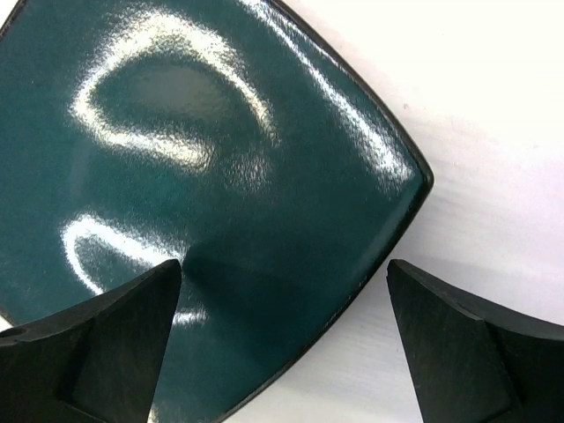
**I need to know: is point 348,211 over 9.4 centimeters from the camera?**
yes

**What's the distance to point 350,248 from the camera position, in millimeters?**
144

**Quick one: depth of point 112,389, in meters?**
0.091

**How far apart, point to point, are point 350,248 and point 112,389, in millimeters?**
95

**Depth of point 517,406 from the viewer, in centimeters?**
6.7

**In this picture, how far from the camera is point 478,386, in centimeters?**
7.9

